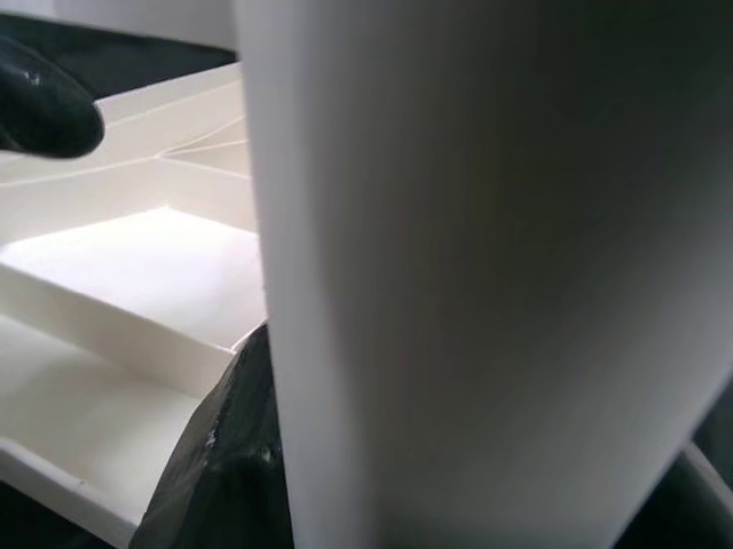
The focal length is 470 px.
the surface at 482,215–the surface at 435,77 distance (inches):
0.6
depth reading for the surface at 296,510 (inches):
2.5
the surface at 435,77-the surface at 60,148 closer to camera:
surface at 435,77
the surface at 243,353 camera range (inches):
2.8
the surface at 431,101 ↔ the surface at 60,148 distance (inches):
3.8
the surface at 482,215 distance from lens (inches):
1.9
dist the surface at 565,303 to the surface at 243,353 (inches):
1.8
